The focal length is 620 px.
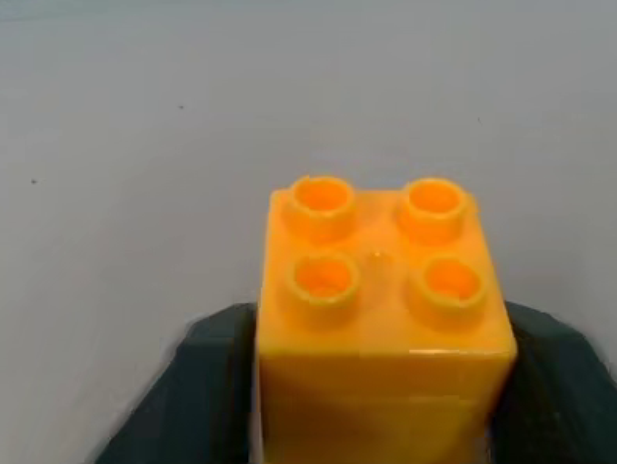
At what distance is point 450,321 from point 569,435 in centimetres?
1.9

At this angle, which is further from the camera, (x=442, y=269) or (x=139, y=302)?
(x=139, y=302)

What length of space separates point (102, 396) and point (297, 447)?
3.5 cm

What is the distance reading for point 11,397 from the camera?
10.3cm

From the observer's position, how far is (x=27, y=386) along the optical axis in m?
0.104

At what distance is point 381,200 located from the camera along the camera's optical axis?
9.7 cm

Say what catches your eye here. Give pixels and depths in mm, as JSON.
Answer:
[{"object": "yellow cube", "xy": [380, 344], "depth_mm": 76}]

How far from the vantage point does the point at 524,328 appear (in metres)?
0.082

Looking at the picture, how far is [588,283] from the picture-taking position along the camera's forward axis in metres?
0.117

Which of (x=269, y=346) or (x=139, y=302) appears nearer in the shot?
(x=269, y=346)

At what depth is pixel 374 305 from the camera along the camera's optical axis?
8.1 centimetres

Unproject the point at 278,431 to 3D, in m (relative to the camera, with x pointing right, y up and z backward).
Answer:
(-0.004, -0.029, -0.086)

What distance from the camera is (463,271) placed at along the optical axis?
0.082 meters

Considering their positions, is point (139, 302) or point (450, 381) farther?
point (139, 302)

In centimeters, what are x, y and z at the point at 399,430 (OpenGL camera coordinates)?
(1.3, -2.8, -8.5)

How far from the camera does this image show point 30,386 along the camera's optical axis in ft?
0.342

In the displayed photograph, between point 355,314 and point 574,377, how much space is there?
2.7 centimetres
